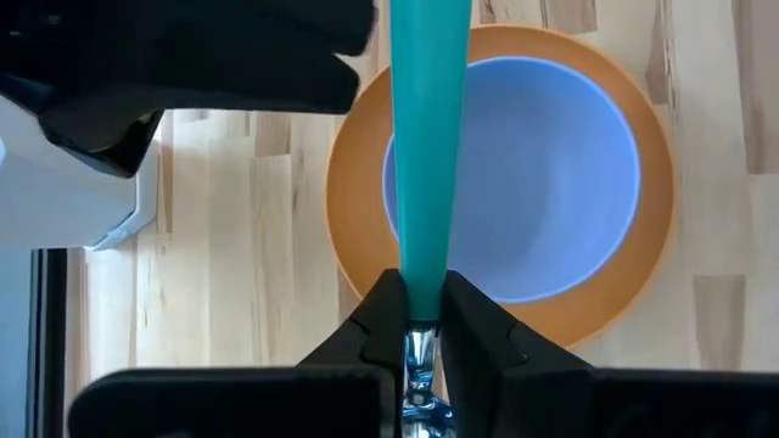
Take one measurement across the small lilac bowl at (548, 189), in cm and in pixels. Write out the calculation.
Physical size: about 13.8 cm
Opposite edges: (536, 300), (560, 65)
Apparent size = sqrt((560 - 536)^2 + (300 - 65)^2) = 236 px
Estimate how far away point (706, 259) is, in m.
0.277
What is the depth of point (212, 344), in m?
0.375
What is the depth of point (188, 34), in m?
0.092
